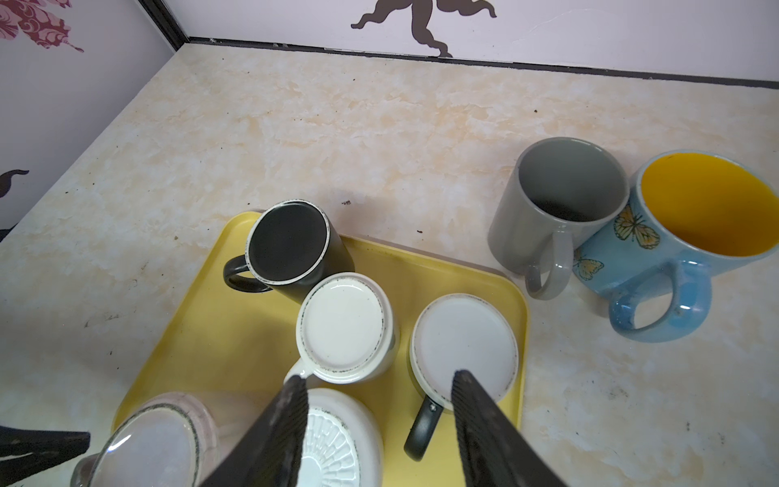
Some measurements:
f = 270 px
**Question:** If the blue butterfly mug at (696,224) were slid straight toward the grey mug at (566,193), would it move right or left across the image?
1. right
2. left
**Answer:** 2

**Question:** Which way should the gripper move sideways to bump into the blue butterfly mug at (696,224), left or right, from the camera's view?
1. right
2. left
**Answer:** 1

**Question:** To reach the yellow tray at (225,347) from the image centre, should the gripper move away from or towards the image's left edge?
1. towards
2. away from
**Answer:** 1

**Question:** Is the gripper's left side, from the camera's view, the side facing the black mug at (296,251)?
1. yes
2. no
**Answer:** 1

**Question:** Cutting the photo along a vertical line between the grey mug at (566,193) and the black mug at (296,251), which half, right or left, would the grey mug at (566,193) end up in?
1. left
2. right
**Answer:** 2

